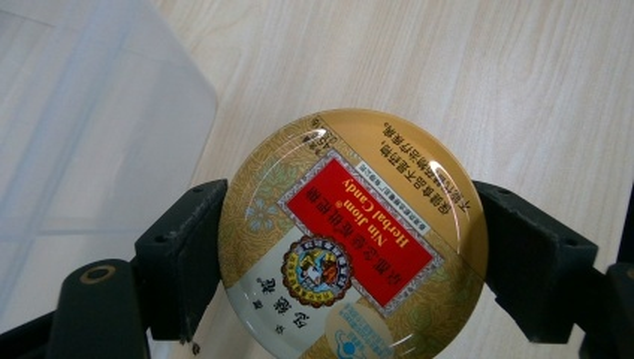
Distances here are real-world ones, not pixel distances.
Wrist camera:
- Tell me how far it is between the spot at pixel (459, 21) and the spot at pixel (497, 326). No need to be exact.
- It comes to 172 millimeters.
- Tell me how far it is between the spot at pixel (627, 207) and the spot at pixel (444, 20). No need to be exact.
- It comes to 143 millimeters.
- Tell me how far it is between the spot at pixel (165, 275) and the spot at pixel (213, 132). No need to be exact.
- It comes to 132 millimeters.
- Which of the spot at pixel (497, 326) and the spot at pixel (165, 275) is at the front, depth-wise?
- The spot at pixel (165, 275) is in front.
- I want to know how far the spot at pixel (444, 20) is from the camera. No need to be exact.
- Roughly 191 millimeters from the viewpoint.
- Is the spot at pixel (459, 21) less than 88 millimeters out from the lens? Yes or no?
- no
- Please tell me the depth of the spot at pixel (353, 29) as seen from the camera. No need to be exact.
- 192 millimeters or so.
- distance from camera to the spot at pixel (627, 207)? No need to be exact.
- 173 millimeters from the camera.
